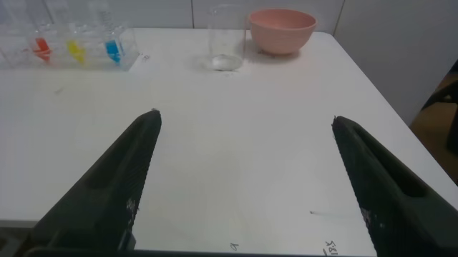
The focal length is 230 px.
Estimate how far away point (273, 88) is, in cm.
42.8
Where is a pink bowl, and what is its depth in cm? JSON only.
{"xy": [273, 29], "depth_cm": 45.9}
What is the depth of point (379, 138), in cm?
33.6
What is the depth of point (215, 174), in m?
0.282
